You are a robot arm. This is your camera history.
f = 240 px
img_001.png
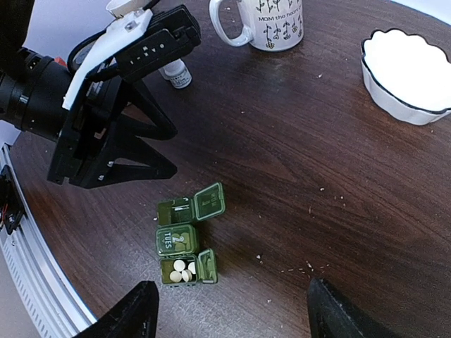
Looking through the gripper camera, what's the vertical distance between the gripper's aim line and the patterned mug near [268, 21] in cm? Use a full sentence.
From the hand camera's perspective, the patterned mug near [268, 21] is offset from the gripper centerline by 15.1 centimeters up.
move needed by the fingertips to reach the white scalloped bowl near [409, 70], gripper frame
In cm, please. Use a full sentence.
The three-part move needed to put the fingertips on the white scalloped bowl near [409, 70] is 23.7 centimeters right, 11.0 centimeters up and 20.7 centimeters forward.
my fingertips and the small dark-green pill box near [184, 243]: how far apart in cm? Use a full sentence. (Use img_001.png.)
The Euclidean distance from the gripper fingertips to the small dark-green pill box near [184, 243] is 12.9 centimeters.
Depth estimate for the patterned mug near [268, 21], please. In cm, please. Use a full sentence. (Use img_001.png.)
Along the camera's viewing axis, the patterned mug near [268, 21] is 26.1 centimeters out.
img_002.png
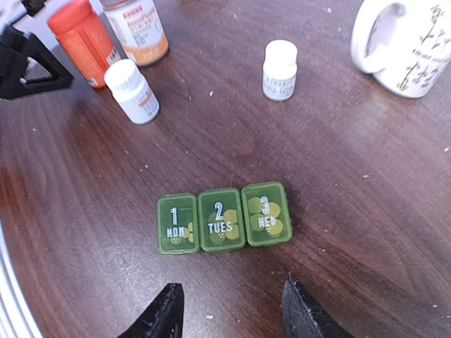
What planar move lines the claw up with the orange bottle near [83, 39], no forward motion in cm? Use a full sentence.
In the plane at right angles to the fingers, the tool must move to align with the orange bottle near [83, 39] by 15.2 centimeters left and 13.2 centimeters up.
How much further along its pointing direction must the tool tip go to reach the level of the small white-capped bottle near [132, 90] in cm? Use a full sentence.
Projected onto the approach axis, the distance from the fingertips to the small white-capped bottle near [132, 90] comes to 13.2 centimeters.
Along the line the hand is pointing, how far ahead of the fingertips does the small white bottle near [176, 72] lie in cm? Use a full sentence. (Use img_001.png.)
The forward offset of the small white bottle near [176, 72] from the gripper's fingertips along the approach axis is 26.4 centimeters.
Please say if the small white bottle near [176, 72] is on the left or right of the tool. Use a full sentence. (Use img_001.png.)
With the gripper as reference, the small white bottle near [176, 72] sits to the left.
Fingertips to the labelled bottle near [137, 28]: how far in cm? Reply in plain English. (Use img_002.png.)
Straight-line range from the fingertips to the labelled bottle near [137, 28]: 25.2 centimeters.
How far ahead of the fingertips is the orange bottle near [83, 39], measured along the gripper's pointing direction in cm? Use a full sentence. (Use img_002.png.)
Only counting the approach direction, the orange bottle near [83, 39] is forward of the fingertip plane by 16.5 centimeters.
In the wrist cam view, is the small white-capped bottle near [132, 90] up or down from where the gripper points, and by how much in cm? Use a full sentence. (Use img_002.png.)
Measured in the wrist cam image, the small white-capped bottle near [132, 90]'s vertical distance from the end effector's aim line is 7.3 centimeters up.
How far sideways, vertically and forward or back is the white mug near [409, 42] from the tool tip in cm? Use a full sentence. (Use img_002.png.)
In the tool frame, the white mug near [409, 42] is offset from the fingertips by 15.7 centimeters right, 12.8 centimeters up and 11.7 centimeters forward.
